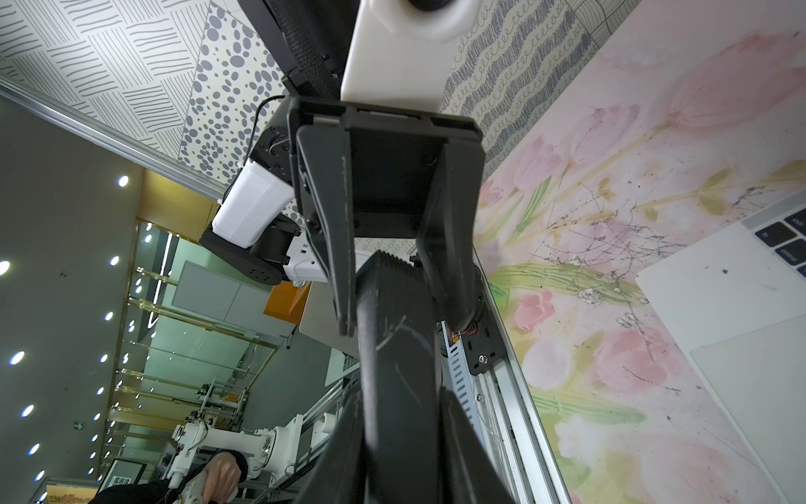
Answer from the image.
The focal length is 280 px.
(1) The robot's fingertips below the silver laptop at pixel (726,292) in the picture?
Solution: Yes.
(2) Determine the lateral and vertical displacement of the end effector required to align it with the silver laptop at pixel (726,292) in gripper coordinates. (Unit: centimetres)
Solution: 28.9 centimetres to the right, 5.9 centimetres down.
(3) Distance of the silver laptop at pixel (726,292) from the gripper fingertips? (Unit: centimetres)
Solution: Approximately 33.0 centimetres.
